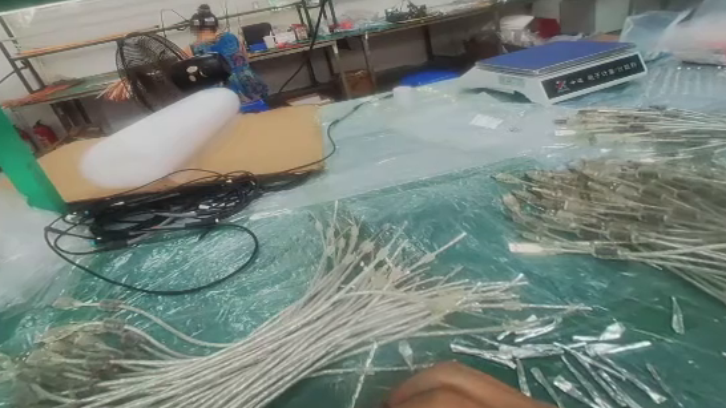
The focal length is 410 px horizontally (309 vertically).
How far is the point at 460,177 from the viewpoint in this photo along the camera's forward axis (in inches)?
28.21

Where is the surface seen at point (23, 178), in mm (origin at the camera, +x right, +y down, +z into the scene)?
(-601, -49, 650)

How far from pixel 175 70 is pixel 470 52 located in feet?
9.946

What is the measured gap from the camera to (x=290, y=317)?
0.455m

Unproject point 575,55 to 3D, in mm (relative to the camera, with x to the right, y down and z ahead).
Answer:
(471, -445, 949)

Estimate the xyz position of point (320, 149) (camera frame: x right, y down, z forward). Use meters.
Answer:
(-0.091, -0.153, 0.862)

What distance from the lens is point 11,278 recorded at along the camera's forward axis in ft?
1.755

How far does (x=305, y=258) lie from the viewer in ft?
1.846

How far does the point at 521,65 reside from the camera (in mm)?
937

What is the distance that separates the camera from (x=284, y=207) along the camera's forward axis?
685mm

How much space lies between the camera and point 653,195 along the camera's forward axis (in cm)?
53.8

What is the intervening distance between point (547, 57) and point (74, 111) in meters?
4.302

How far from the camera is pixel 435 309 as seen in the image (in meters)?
0.455

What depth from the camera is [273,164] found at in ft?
2.607
